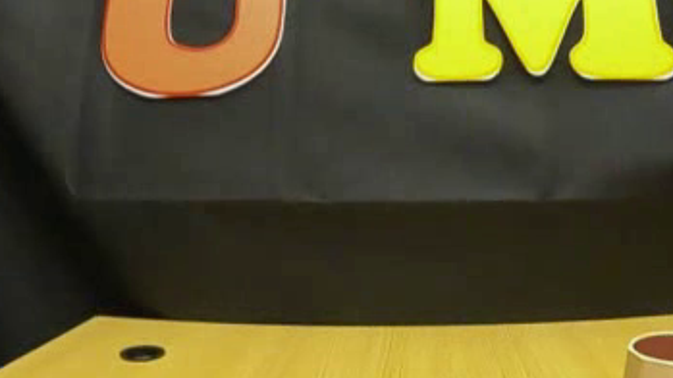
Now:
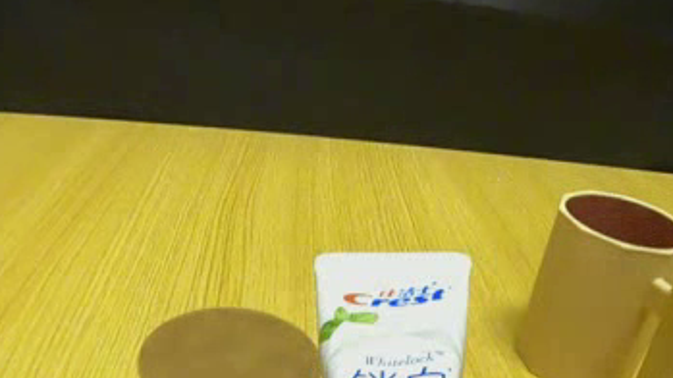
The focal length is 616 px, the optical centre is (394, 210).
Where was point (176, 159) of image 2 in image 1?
[338, 348]
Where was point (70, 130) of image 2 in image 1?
[243, 329]
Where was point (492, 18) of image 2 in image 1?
[576, 205]
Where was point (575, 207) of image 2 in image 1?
[641, 345]
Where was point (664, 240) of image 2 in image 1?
out of view
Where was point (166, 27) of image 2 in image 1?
[314, 243]
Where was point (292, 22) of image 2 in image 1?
[415, 230]
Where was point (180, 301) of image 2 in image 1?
out of view
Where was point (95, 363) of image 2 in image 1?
out of view
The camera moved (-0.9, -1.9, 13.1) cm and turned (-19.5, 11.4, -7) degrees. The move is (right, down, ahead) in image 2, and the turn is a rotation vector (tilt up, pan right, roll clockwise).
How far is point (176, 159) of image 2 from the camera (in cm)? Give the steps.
Match in image 1: (338, 348)
Lens distortion: too large to triangulate
Depth ~ 51.8 cm
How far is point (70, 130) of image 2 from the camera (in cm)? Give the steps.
Match in image 1: (243, 329)
Lens distortion: too large to triangulate
Depth ~ 53.9 cm
